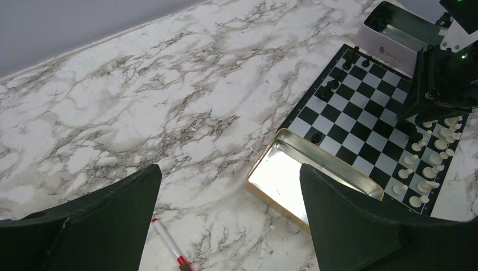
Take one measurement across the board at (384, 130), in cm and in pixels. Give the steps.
True span ≈ 28.4 cm
Endpoints: (314, 82), (446, 173)
Span in the image = √((446 - 314)² + (173 - 82)²) = 160 px
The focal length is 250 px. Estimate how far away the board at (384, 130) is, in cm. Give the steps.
Depth = focal length · true span / span in the image = 250 · 28.4 / 160 = 44.4 cm
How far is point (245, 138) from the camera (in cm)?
45.7
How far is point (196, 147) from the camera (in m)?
0.447
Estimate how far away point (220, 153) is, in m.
0.442
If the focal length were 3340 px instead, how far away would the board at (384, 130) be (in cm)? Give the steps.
Depth = focal length · true span / span in the image = 3340 · 28.4 / 160 = 592.9 cm
